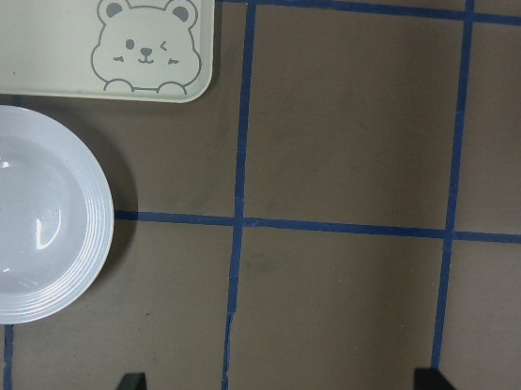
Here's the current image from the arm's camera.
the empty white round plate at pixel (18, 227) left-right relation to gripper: Left
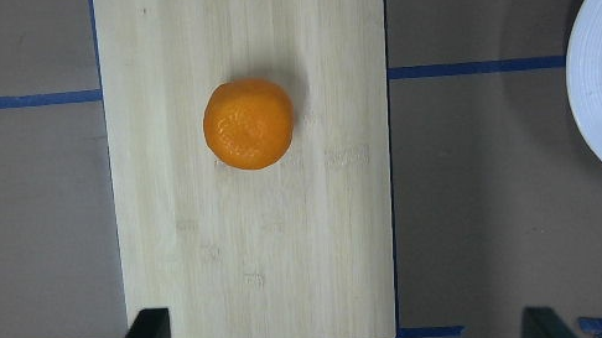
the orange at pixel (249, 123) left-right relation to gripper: Left
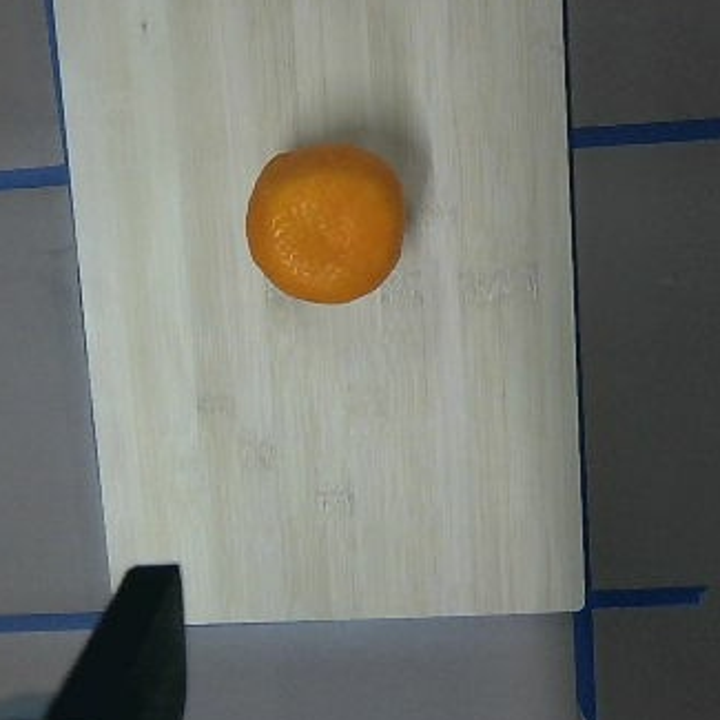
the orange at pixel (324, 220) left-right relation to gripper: Left
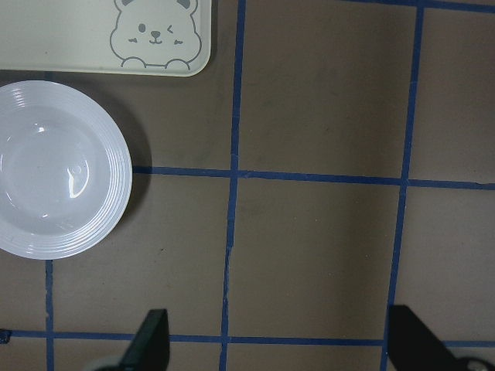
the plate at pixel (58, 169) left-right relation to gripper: Left
